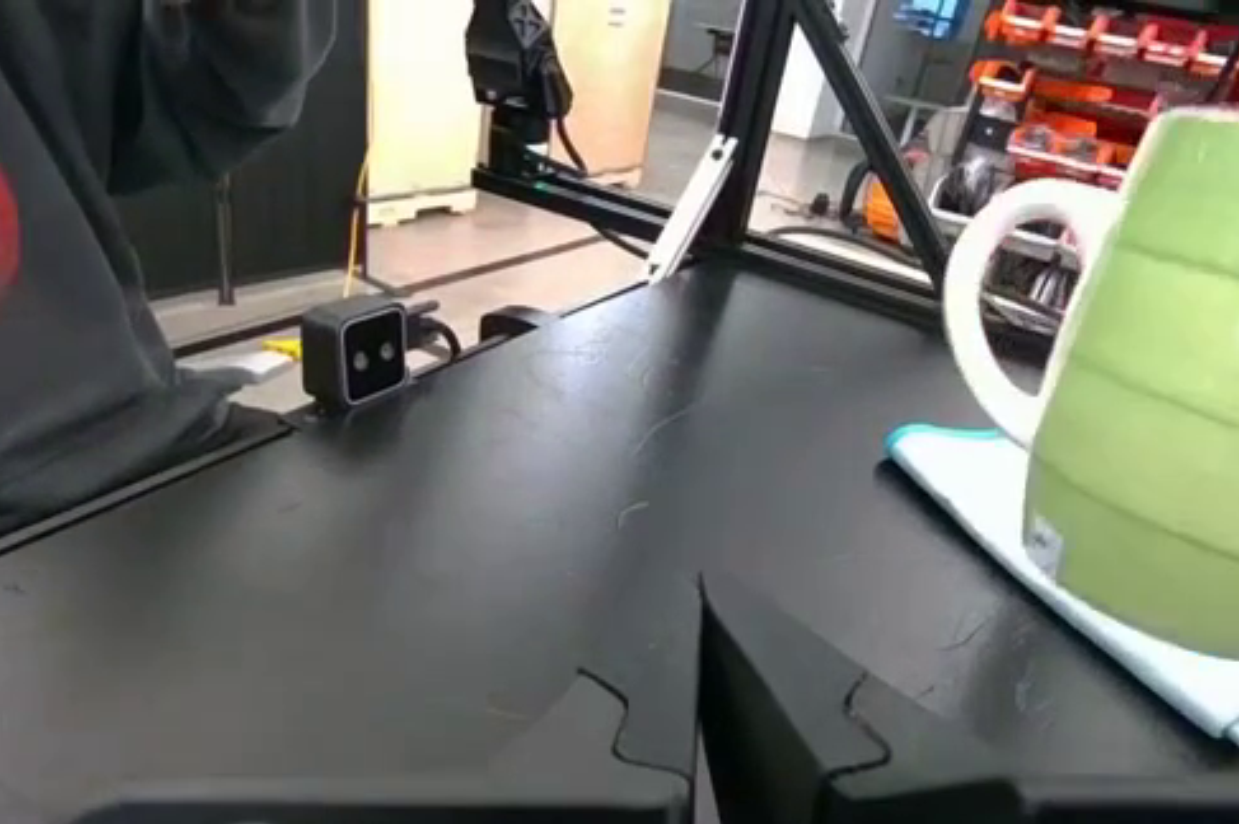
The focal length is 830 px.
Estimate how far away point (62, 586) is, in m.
0.28
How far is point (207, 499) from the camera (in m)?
0.34
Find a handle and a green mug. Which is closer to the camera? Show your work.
Handle: at (1029, 202), depth ≈ 21.4 cm
Green mug: at (1214, 428), depth ≈ 16.0 cm
Depths: 16.0 < 21.4
Answer: green mug
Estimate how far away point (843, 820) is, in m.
0.05
